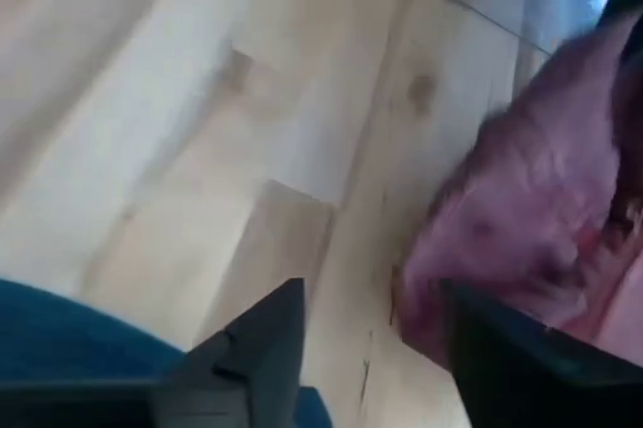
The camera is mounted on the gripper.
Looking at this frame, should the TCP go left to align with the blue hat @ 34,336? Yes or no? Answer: yes
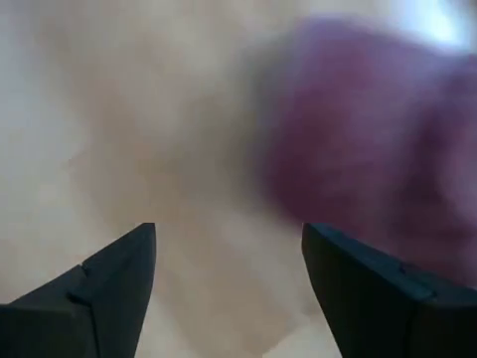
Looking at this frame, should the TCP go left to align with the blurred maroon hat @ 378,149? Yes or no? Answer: no
